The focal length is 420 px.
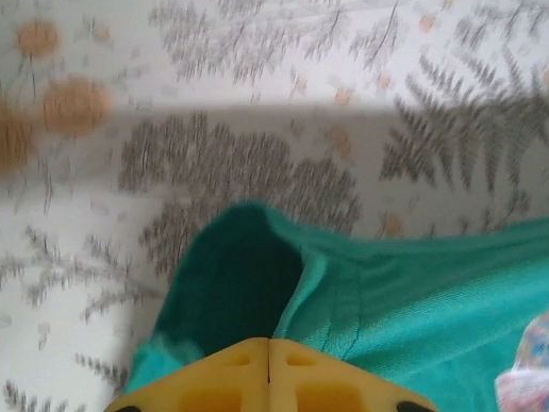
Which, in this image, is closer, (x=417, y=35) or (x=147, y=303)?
(x=147, y=303)

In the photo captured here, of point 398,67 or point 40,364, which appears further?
point 398,67

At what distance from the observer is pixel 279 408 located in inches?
2.47

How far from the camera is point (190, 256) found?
0.666ft

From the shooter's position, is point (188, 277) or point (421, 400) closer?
point (421, 400)

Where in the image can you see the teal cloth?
[427,305]

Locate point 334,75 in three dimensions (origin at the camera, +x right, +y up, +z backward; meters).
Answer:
(0.036, 0.078, -0.248)

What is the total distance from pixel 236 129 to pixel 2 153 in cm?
11.2

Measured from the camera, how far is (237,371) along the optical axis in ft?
0.244

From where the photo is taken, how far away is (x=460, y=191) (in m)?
0.261

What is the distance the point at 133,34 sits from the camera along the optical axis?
214mm

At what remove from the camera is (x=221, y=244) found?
20.9 centimetres

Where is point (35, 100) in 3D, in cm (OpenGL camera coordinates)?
(-11.4, 5.0, -19.3)

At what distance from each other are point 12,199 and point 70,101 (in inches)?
2.13

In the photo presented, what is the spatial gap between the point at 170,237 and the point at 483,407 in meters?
0.200

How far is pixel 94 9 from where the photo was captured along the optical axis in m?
0.209

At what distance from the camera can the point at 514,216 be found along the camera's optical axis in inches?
10.69

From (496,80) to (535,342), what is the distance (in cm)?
17.3
